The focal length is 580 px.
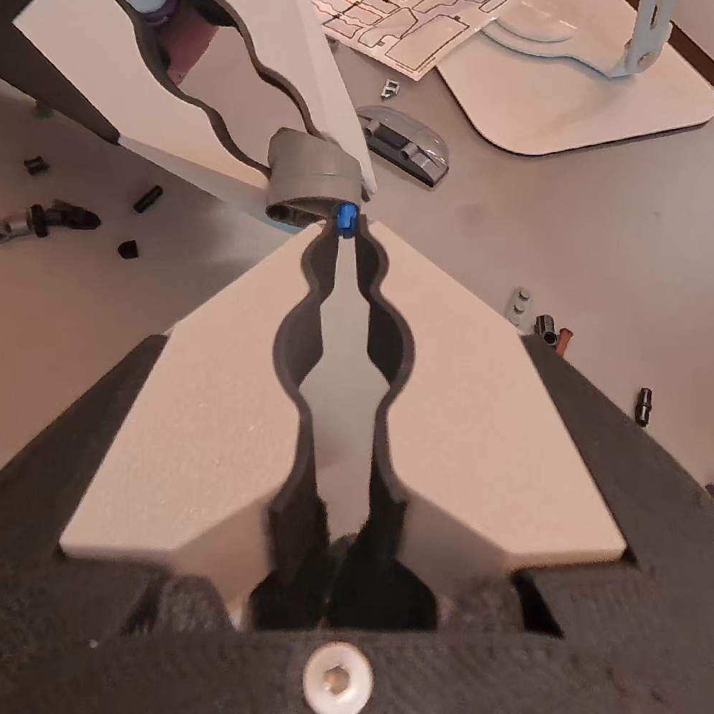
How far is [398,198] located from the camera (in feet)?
0.950

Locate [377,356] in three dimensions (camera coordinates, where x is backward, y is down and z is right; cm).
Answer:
(-11.1, -0.1, 0.3)

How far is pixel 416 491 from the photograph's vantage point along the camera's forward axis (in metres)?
0.073

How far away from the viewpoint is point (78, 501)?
7.0cm

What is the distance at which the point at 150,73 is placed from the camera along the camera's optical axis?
0.151 metres

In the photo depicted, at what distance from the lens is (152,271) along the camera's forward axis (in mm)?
253

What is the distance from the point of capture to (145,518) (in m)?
0.069

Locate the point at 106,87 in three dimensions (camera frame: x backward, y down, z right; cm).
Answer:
(-15.1, -7.6, -7.1)

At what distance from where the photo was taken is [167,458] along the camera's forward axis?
7.5 cm

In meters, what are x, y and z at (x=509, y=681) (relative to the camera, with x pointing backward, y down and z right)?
(-0.054, 0.027, 0.013)

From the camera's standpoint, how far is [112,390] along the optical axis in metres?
0.084

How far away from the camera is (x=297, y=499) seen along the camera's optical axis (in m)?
0.074
